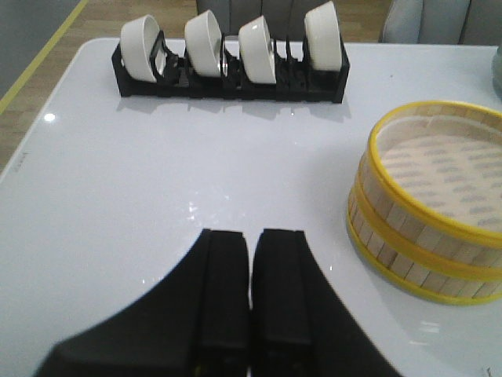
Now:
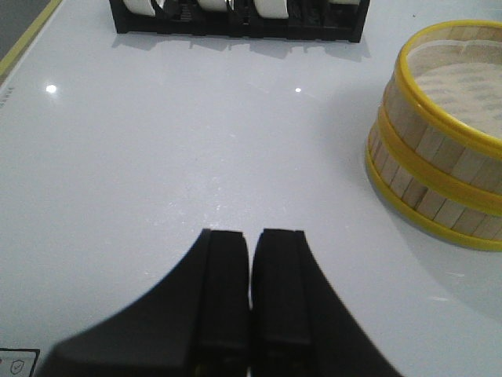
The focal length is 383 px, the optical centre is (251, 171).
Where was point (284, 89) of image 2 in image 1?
[273, 147]
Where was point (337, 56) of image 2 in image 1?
[321, 116]
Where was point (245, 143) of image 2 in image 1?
[239, 204]
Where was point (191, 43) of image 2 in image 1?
[189, 106]
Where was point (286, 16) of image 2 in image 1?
[274, 81]
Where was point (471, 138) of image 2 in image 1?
[429, 217]
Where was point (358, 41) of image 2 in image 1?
[340, 102]
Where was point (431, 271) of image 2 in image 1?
[403, 327]
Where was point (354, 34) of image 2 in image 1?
[336, 96]
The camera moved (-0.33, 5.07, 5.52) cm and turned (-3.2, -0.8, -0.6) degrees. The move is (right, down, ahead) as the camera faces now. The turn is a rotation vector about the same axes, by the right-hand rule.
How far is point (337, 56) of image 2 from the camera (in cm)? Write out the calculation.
Same point in image 1: (321, 116)
Lens distortion: small
Without the rotation = (321, 116) rotated by (3.2, 0.8, 0.6) degrees = (328, 95)
Disparity in y = 95 - 56 = 39 px
Pixels from centre = 95 - 171 = -76 px
Depth = (focal length * move down - pixels from centre * move ahead) / disparity = (383 * 5.07 - (-76) * 5.52) / 39 = (1941.81 - (-419.52)) / 39 = 2361.33 / 39 = 60.5 cm
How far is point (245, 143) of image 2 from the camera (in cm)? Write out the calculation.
Same point in image 1: (239, 204)
Lens distortion: small
Without the rotation = (239, 204) rotated by (3.2, 0.8, 0.6) degrees = (244, 182)
Disparity in y = 182 - 143 = 39 px
Pixels from centre = 182 - 171 = 11 px
Depth = (focal length * move down - pixels from centre * move ahead) / disparity = (383 * 5.07 - 11 * 5.52) / 39 = (1941.81 - 60.72) / 39 = 1881.09 / 39 = 48.2 cm
